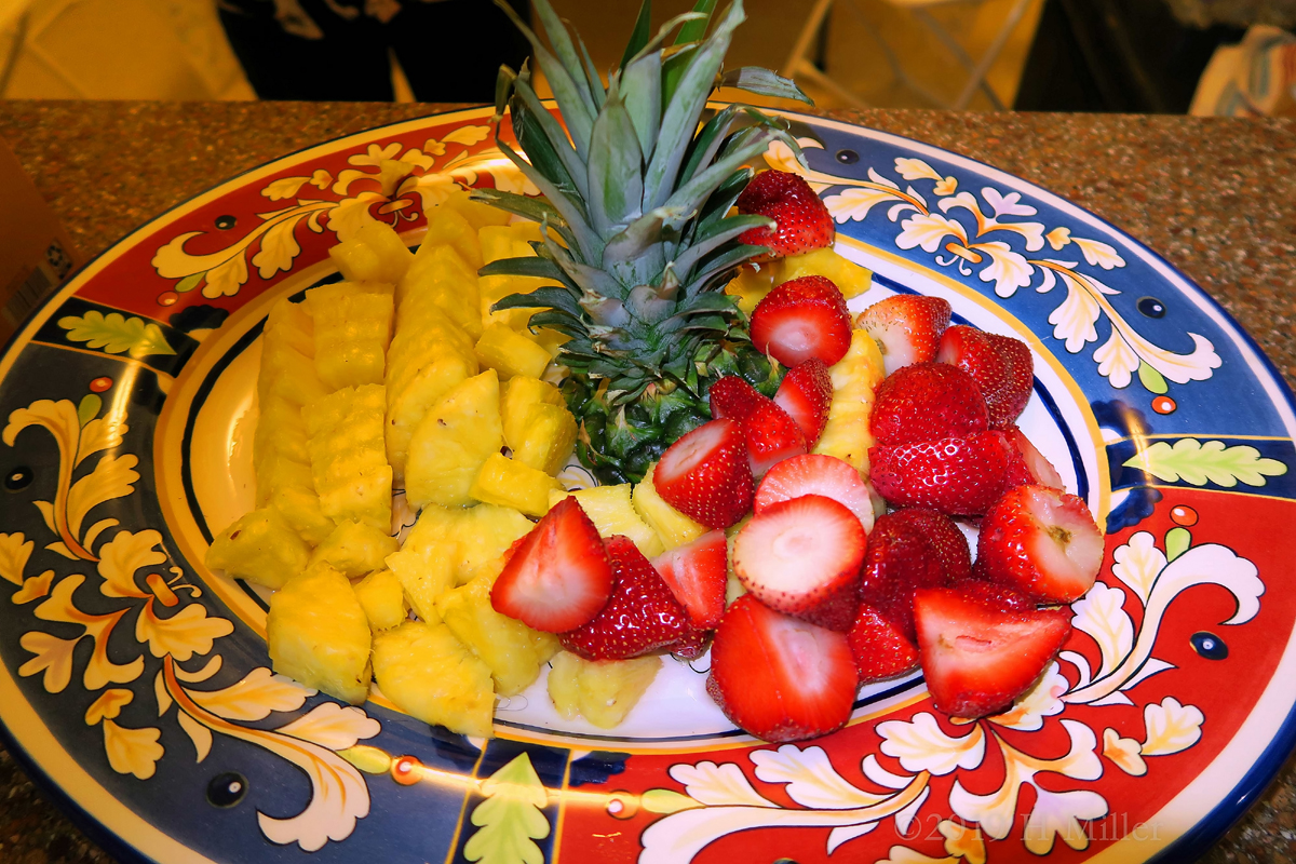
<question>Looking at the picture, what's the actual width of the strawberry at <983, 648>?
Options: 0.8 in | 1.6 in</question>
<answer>1.6 in</answer>
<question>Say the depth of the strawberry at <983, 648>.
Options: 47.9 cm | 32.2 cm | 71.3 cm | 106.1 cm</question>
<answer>32.2 cm</answer>
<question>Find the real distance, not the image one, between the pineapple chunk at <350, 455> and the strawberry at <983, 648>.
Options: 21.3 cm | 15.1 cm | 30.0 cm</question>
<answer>21.3 cm</answer>
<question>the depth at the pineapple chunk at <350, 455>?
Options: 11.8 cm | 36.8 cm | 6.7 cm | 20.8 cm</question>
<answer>36.8 cm</answer>
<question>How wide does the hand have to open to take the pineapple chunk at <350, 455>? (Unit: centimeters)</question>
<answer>2.5 cm.</answer>
